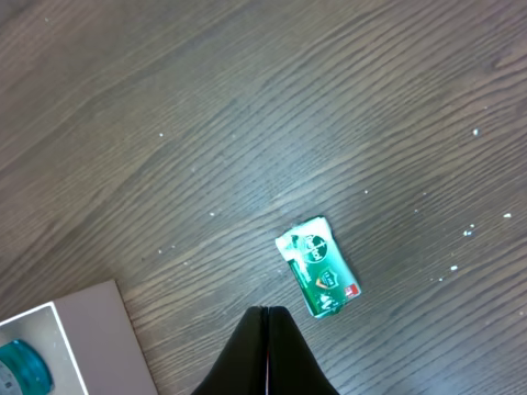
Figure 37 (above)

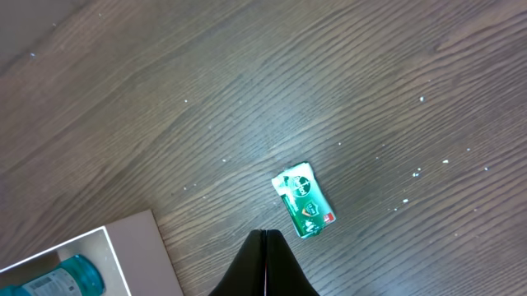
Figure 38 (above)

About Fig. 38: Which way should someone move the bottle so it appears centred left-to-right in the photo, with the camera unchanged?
right
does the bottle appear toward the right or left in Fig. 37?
left
